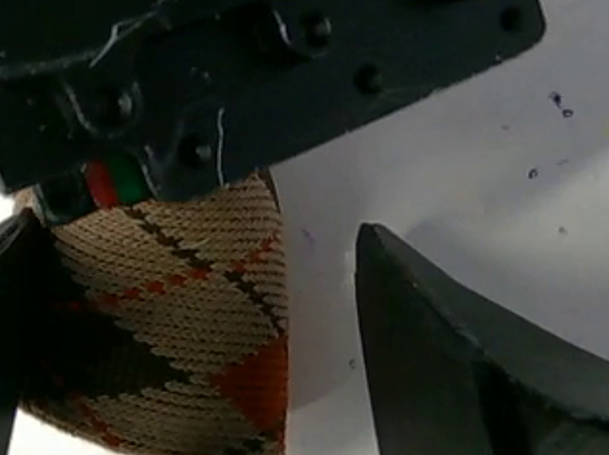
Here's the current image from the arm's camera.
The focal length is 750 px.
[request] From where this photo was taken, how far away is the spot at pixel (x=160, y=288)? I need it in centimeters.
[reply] 13 cm
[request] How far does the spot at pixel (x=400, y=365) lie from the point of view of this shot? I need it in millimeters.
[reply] 116 mm
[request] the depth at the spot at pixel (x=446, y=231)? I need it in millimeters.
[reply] 171 mm
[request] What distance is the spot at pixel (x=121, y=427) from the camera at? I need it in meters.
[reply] 0.13 m
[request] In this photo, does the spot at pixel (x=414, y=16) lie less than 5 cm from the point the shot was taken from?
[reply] no
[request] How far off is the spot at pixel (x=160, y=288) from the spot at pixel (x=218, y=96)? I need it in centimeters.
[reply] 7 cm
